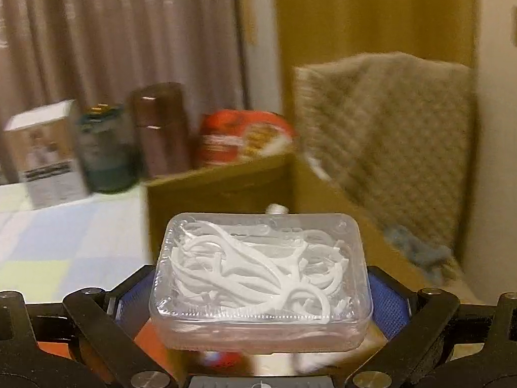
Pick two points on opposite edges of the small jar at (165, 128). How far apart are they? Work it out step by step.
Physical size ≈ 9.7 cm
Endpoints: (137, 133), (188, 125)
Size in the image = √((188 − 137)² + (133 − 125)²) = 52 px
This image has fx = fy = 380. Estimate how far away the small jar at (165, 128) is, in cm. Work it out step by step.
Distance from the camera = focal length × physical size / size in the image = 380 × 9.7 / 52 = 70.9 cm
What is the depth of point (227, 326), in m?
0.108
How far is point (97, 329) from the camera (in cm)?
7.3
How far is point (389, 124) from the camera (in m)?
0.781
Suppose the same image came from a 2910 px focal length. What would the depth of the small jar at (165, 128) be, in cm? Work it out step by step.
Distance from the camera = focal length × physical size / size in the image = 2910 × 9.7 / 52 = 542.8 cm
